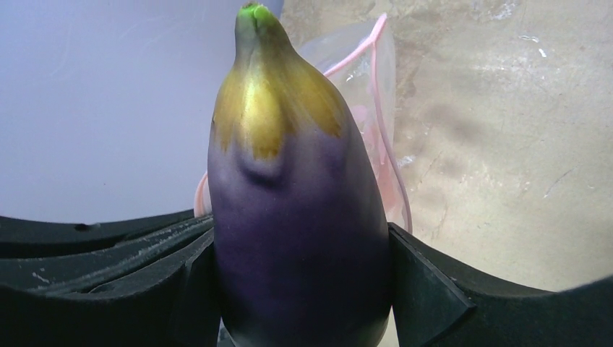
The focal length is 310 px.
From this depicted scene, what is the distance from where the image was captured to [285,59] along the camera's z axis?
0.291 feet

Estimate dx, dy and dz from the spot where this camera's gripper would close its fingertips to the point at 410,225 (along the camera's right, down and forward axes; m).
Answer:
(0.113, 0.027, 0.207)

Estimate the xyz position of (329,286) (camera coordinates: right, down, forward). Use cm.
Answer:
(0.5, 3.4, 9.8)

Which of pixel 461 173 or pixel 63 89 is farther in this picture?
pixel 63 89

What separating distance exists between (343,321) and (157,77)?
0.51m

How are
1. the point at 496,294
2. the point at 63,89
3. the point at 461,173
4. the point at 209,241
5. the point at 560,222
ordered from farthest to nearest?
the point at 63,89
the point at 461,173
the point at 560,222
the point at 209,241
the point at 496,294

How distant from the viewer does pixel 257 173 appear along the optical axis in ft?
0.29

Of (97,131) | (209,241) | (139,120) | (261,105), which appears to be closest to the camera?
(261,105)

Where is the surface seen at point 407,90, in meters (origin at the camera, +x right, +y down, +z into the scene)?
(0.112, -0.103, 0.369)

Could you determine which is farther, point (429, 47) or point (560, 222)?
point (429, 47)

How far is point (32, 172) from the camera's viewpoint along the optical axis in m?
0.42

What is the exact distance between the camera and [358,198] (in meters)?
0.10

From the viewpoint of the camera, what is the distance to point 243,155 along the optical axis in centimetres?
8.7

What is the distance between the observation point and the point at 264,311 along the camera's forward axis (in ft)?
0.33

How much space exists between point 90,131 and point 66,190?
9.4 cm

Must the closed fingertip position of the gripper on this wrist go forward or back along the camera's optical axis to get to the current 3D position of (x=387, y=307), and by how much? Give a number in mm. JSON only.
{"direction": "back", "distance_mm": 31}

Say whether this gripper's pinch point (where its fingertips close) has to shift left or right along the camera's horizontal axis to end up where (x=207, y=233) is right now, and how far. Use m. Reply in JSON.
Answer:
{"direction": "left", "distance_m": 0.040}

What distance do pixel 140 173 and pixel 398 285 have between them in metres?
0.51

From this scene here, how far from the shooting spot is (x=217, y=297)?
0.401ft

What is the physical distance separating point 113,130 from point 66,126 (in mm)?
58

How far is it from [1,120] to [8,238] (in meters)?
0.40

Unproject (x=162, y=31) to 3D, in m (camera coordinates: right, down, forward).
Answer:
(-0.229, -0.224, 0.475)

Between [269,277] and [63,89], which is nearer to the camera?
[269,277]

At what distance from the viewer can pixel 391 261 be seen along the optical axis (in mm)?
123

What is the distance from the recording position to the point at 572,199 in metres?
0.26

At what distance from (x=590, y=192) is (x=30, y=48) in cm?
61.6

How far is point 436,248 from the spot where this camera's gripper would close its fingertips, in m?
0.23
